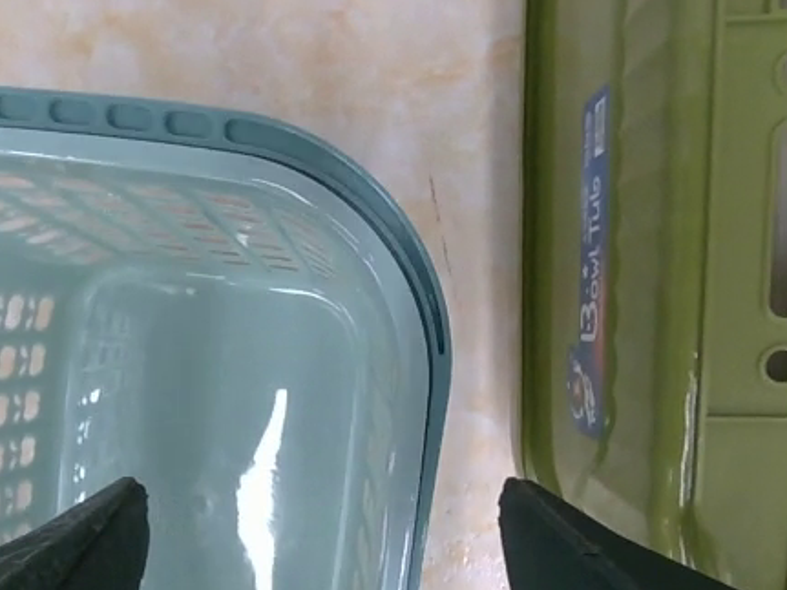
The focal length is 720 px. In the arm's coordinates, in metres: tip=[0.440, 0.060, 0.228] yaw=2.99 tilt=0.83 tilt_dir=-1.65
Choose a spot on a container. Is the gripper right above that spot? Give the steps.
Container: pixel (731, 119)
Where the gripper would land: (367, 417)
Error right in the picture ≈ 0.101 m
Error up in the picture ≈ 0.091 m
Picture right, in the arm's axes = (cos(yaw), sin(yaw)) = (cos(2.99), sin(2.99)) = (-0.989, 0.151)
Picture up, in the arm's axes = (-sin(yaw), cos(yaw)) = (-0.151, -0.989)
Move = error right · picture right + error up · picture up = 0.101 · (-0.989, 0.151) + 0.091 · (-0.151, -0.989) = (-0.114, -0.075) m
Target = tip + move = (0.440, 0.060) + (-0.114, -0.075) = (0.326, -0.015) m
Length of the move = √((-0.114)² + (-0.075)²) = 0.136 m
Lined up (within 0.02 m)? 0.136 ≥ 0.02, so no
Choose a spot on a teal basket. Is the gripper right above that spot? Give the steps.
Teal basket: pixel (37, 298)
Where the gripper would land: (367, 417)
Error right in the picture ≈ -0.150 m
Error up in the picture ≈ 0.055 m
Picture right, in the arm's axes = (cos(yaw), sin(yaw)) = (cos(2.99), sin(2.99)) = (-0.989, 0.151)
Picture up, in the arm's axes = (-sin(yaw), cos(yaw)) = (-0.151, -0.989)
Move = error right · picture right + error up · picture up = -0.150 · (-0.989, 0.151) + 0.055 · (-0.151, -0.989) = (0.140, -0.077) m
Target = tip + move = (0.440, 0.060) + (0.140, -0.077) = (0.580, -0.017) m
Length of the move = √(0.140² + (-0.077)²) = 0.160 m
Lined up (within 0.02 m)? 0.160 ≥ 0.02, so no
